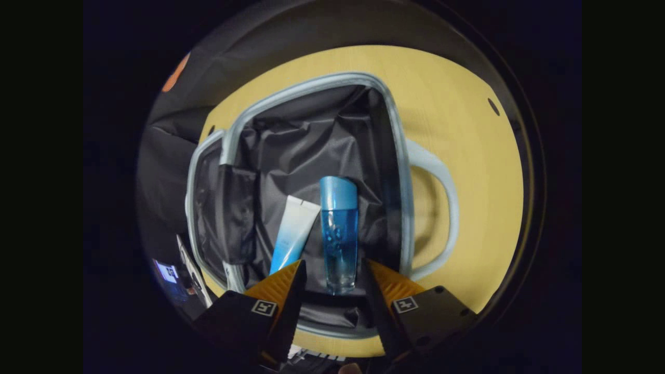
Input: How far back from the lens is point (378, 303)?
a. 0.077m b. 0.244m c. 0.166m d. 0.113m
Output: a.
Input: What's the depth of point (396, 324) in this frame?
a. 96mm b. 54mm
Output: b.
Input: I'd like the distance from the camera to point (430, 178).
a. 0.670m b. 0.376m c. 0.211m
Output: c.
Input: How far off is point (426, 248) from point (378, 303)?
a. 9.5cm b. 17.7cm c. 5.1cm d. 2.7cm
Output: b.
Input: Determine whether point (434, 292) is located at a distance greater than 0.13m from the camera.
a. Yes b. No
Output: b.
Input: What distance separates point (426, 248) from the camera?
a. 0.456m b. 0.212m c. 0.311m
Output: b.
